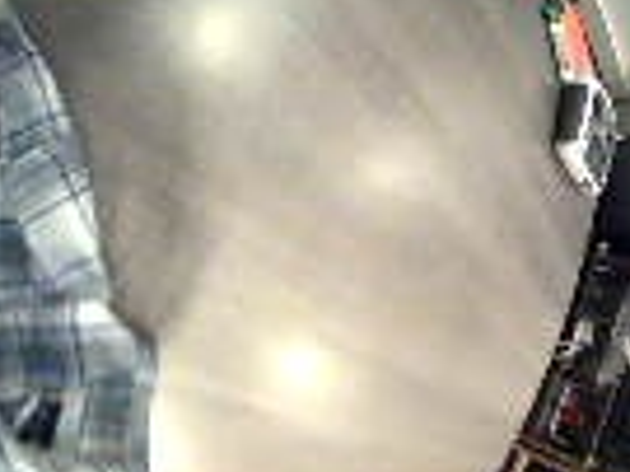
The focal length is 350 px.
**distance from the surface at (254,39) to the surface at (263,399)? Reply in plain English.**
The direct distance between the surface at (254,39) and the surface at (263,399) works out to 24.2 cm.

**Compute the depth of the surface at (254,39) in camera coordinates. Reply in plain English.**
The z-distance from the camera to the surface at (254,39) is 21.2 cm.

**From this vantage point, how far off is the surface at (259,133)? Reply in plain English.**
The camera is separated from the surface at (259,133) by 22.0 cm.

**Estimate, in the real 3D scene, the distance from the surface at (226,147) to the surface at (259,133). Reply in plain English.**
The estimated distance from the surface at (259,133) to the surface at (226,147) is 2.3 cm.

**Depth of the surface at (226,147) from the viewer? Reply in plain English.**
The surface at (226,147) lies at roughly 21.0 cm from the camera.

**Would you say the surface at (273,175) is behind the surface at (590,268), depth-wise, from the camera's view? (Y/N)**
N

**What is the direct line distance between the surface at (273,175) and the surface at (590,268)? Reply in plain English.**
The actual distance between the surface at (273,175) and the surface at (590,268) is close to 221.4 cm.

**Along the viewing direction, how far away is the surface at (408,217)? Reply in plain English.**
From the viewpoint of this photo, the surface at (408,217) is 29.3 cm away.

